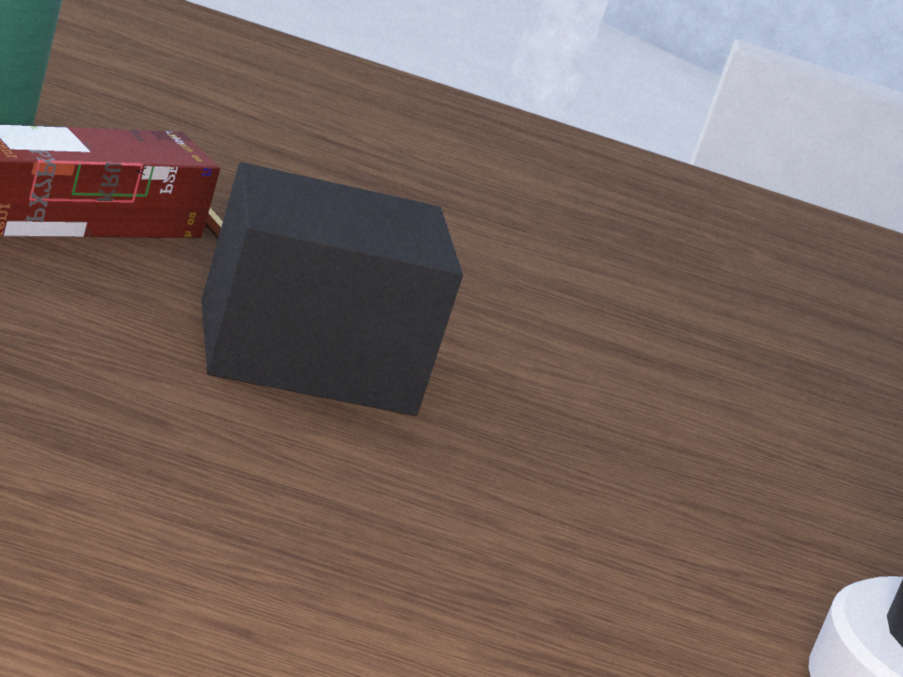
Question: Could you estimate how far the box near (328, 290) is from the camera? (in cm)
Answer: The depth of the box near (328, 290) is 101.0 centimetres.

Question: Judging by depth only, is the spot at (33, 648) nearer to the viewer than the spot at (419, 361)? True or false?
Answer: true

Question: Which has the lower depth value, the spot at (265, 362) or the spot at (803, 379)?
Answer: Between the spot at (265, 362) and the spot at (803, 379), the one more in the foreground is the spot at (265, 362).

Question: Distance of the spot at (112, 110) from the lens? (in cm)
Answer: Along the camera's viewing axis, the spot at (112, 110) is 128.1 centimetres out.

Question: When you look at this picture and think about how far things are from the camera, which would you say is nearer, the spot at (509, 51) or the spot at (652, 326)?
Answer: Of the spot at (509, 51) and the spot at (652, 326), nearest the camera position is the spot at (652, 326).

